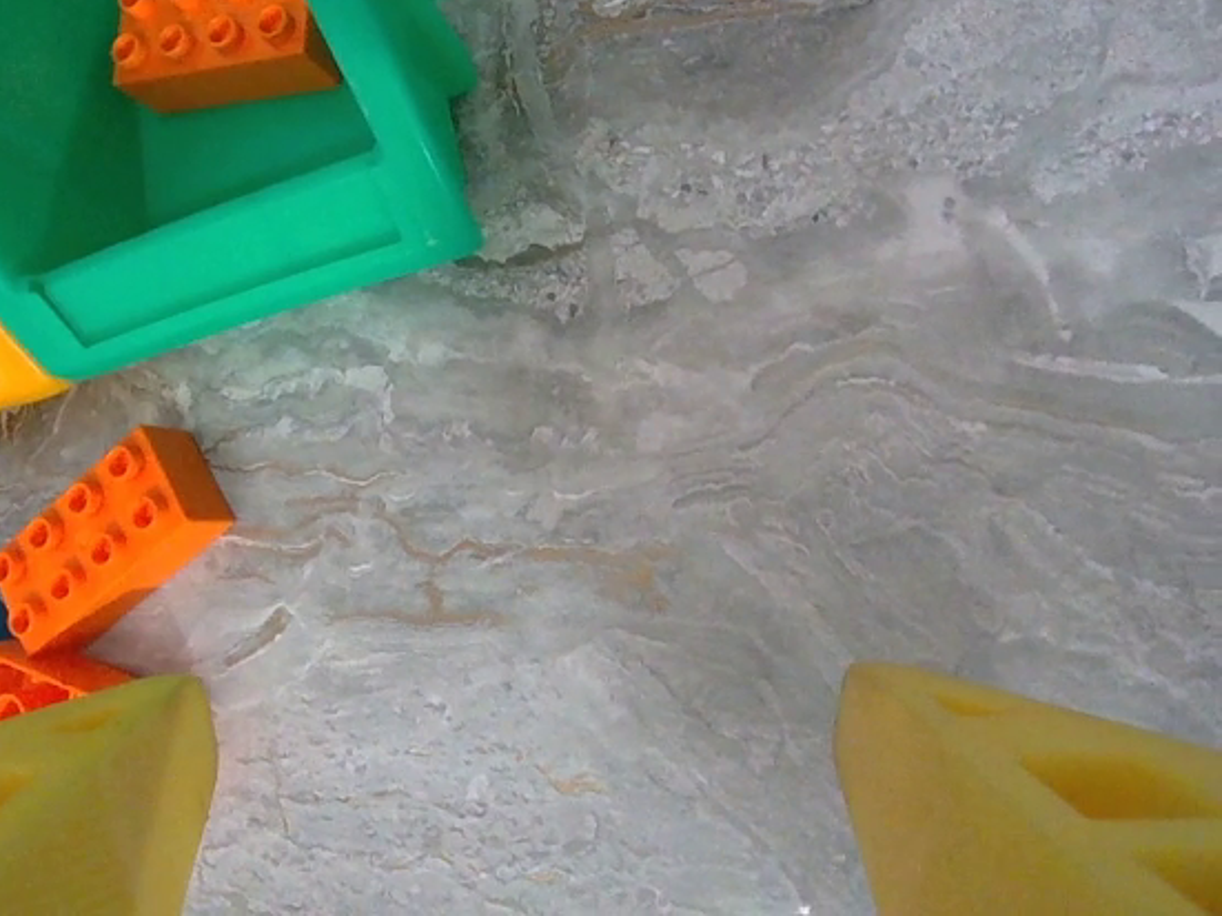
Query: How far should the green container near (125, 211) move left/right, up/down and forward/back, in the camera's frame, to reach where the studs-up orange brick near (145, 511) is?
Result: 1.7 centimetres right, 8.2 centimetres down, 2.5 centimetres back
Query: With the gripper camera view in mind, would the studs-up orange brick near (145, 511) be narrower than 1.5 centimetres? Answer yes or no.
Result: no
